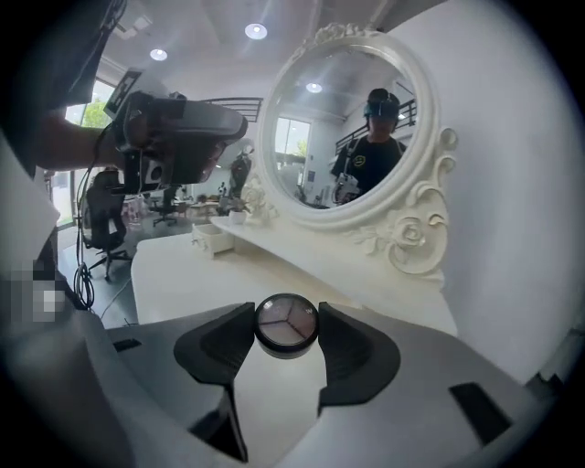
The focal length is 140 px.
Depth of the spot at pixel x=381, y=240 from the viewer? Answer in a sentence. The distance between the lens and the spot at pixel x=381, y=240 is 282 millimeters.
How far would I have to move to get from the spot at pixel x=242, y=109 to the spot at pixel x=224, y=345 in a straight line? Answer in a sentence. Measured in 3D, the distance from the spot at pixel x=242, y=109 to the spot at pixel x=224, y=345 is 4413 millimeters.
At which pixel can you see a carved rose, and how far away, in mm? x=411, y=233, 225 millimeters
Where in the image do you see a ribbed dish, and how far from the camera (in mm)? This image doesn't seem to have a ribbed dish in it.
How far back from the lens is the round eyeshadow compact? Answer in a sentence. In this image, the depth of the round eyeshadow compact is roughly 91 millimeters.
